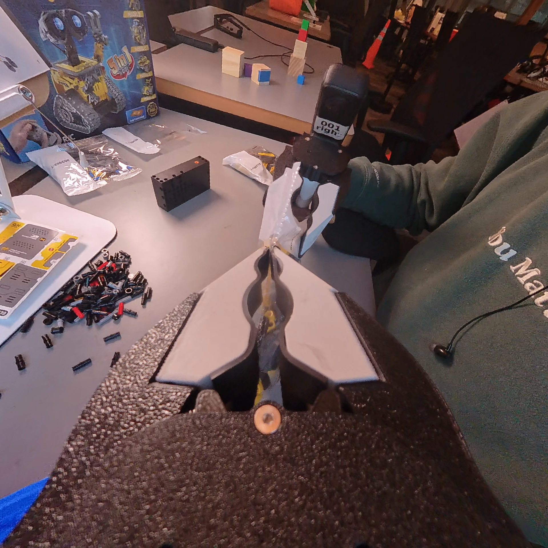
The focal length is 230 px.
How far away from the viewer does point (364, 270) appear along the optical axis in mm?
410

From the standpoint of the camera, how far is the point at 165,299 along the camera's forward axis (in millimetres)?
306

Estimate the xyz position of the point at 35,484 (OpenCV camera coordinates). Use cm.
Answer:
(-13.8, 12.2, 13.3)

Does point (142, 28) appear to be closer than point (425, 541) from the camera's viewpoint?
No

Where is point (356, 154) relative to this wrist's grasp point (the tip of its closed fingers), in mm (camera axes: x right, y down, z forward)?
(409, -581, 990)

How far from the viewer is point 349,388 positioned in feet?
0.206

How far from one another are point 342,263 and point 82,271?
0.390 m

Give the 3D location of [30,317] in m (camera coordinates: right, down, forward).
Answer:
(-0.273, 0.048, 0.258)

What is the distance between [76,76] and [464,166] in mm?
651

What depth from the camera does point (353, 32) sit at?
8.362ft

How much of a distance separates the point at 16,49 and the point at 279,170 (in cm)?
28.5

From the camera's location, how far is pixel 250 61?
31.26 inches

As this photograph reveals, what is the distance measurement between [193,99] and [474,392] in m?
0.766

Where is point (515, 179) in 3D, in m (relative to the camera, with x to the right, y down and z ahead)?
(0.267, -0.105, 0.254)

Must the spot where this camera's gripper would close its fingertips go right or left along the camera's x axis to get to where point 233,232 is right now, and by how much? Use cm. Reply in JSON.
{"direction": "left", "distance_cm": 7.1}

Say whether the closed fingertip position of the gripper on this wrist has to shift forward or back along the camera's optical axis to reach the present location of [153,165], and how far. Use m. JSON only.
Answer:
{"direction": "forward", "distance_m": 0.309}

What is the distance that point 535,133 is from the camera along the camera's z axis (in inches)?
10.43

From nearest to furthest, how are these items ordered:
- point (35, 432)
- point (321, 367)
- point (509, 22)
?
point (321, 367) < point (35, 432) < point (509, 22)

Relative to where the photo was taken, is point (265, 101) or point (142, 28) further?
point (265, 101)

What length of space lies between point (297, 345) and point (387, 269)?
15.81 inches

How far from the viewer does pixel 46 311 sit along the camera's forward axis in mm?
267

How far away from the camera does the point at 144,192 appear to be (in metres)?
0.413

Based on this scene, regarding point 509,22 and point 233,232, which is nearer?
point 233,232

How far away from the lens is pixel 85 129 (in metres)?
0.448

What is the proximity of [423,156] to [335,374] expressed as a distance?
3.953 feet

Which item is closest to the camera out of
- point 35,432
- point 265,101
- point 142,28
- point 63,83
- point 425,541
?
point 425,541

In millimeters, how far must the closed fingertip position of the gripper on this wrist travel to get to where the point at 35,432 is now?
273
